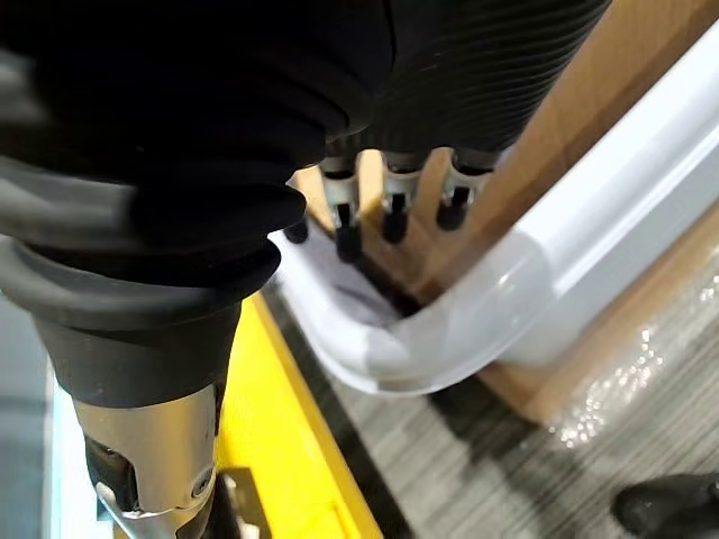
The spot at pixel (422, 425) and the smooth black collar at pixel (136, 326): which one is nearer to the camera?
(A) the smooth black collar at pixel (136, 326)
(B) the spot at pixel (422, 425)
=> A
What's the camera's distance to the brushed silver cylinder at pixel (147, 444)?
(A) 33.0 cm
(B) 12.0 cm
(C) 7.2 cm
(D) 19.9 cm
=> C
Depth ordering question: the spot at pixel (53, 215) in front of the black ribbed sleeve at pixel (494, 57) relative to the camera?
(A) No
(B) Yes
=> B
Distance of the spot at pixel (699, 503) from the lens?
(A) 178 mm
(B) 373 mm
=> B
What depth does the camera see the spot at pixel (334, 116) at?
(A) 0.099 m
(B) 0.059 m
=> B
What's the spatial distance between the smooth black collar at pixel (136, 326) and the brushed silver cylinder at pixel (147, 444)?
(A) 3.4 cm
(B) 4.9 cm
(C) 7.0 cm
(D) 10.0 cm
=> A
